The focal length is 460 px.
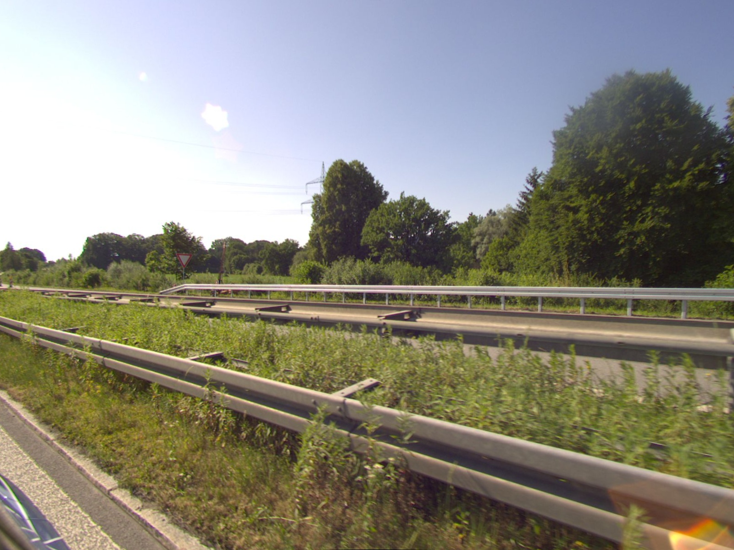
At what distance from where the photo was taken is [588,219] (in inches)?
1441

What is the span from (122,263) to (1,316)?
5665 centimetres

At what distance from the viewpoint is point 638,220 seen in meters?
34.9

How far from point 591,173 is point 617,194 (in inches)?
102

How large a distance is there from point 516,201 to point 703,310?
152 feet

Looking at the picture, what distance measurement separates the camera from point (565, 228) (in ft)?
123

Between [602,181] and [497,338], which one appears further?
[602,181]

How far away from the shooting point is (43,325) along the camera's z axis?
7817 millimetres

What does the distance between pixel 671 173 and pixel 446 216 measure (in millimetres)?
45231

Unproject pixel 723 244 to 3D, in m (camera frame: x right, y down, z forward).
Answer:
(26.94, -2.19, 33.90)

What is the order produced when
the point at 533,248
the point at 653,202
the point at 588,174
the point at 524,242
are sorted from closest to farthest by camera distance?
the point at 653,202 → the point at 588,174 → the point at 533,248 → the point at 524,242

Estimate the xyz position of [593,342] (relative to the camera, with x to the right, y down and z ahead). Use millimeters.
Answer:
(1483, 427, 2954)

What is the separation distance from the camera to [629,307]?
52.6 ft

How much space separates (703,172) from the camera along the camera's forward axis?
109ft

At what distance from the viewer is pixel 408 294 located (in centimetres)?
1850

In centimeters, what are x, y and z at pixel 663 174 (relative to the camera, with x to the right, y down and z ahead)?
(2349, -771, 3561)

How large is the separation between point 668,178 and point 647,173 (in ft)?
8.99

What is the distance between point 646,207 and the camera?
35119 millimetres

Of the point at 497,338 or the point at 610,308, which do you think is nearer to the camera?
the point at 497,338

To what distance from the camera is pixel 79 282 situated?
2396 inches

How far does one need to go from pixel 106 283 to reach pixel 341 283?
42208 millimetres

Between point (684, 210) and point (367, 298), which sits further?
point (684, 210)

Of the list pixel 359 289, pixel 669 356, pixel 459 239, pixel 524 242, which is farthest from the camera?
pixel 459 239
